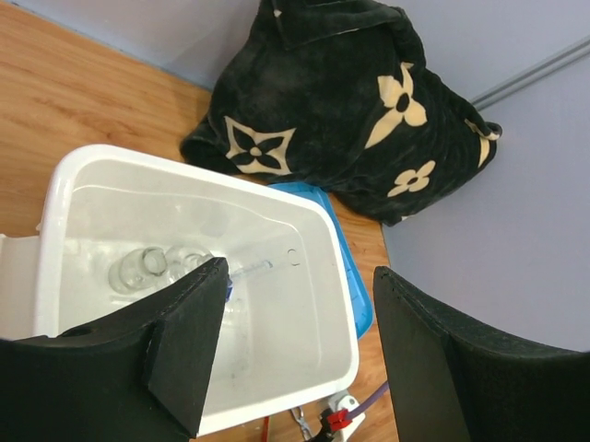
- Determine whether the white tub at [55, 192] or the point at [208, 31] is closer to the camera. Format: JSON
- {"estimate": "white tub at [55, 192]"}
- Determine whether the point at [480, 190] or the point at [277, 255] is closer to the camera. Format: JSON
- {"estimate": "point at [277, 255]"}
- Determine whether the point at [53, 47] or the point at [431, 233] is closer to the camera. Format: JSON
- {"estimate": "point at [53, 47]"}
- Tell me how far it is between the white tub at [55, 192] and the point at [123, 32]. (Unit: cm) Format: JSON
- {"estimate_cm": 40.9}
